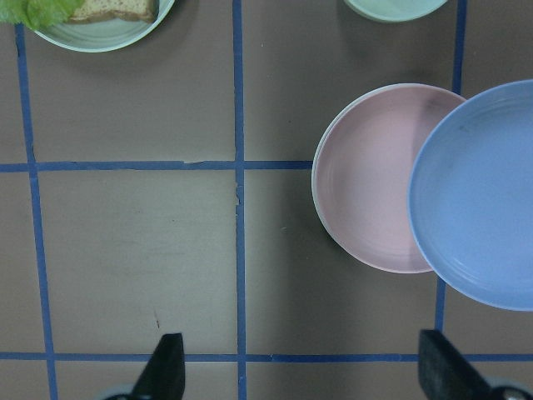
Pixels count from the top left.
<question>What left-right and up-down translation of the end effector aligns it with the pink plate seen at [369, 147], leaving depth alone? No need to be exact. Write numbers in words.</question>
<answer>Right one hundred one millimetres; up eighty-eight millimetres</answer>
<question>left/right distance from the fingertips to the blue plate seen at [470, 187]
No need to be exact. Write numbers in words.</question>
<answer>Right one hundred eighty-five millimetres</answer>
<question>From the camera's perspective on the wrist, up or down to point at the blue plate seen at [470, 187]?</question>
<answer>Up</answer>
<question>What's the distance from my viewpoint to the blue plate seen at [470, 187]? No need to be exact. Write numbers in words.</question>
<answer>Three hundred seventy-seven millimetres</answer>
